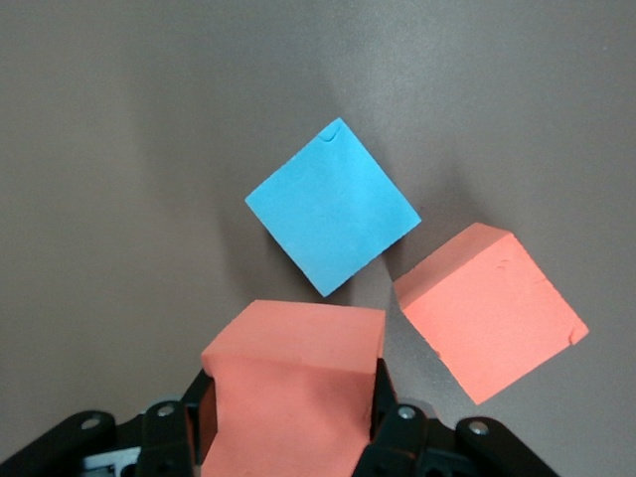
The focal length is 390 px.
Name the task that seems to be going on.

Picking up or placing blocks

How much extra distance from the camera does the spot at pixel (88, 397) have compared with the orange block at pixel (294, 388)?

About 145 mm.

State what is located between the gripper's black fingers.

A salmon-coloured block is between the gripper's black fingers.

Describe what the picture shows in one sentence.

A black gripper has a salmon-coloured block between its fingers, with another salmon block and a light blue block nearby on a plain grey surface.

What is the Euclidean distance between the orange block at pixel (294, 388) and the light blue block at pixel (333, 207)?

It's about 84 mm.

